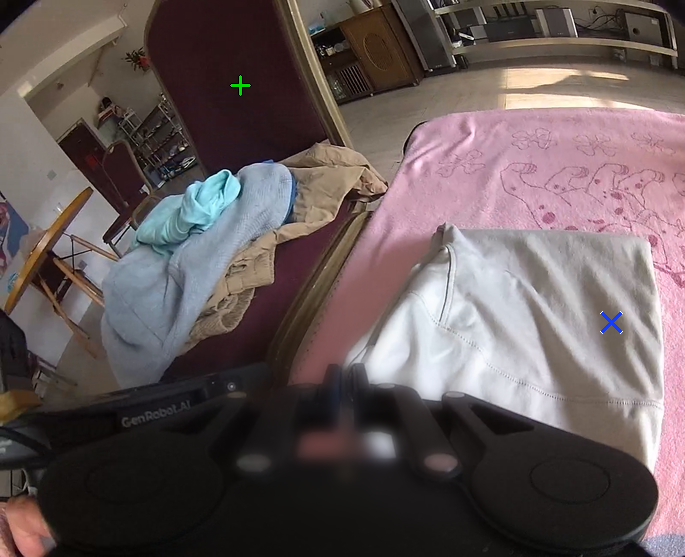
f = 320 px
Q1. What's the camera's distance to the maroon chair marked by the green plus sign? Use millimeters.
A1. 402 mm

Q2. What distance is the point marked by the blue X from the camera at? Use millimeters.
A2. 176 mm

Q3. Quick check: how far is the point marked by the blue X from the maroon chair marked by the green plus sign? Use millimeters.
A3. 555 mm

